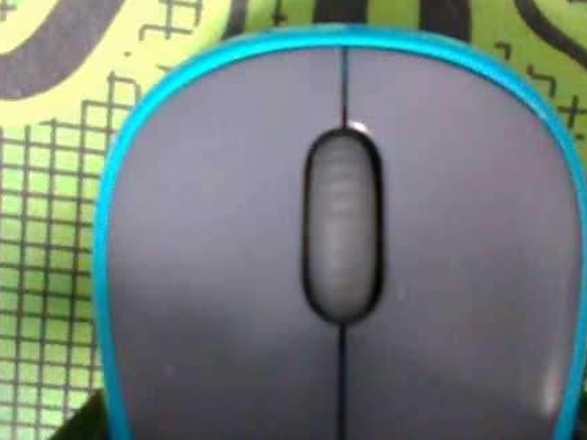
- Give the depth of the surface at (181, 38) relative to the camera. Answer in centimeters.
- ~10.5 centimeters.
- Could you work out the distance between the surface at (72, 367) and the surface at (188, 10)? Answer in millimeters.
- ~52 millimeters.
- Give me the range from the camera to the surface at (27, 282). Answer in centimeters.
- ~11.3 centimeters.
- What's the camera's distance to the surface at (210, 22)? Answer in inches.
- ~4.1 inches.
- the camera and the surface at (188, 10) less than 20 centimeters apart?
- Yes.
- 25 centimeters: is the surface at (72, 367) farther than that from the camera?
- No.
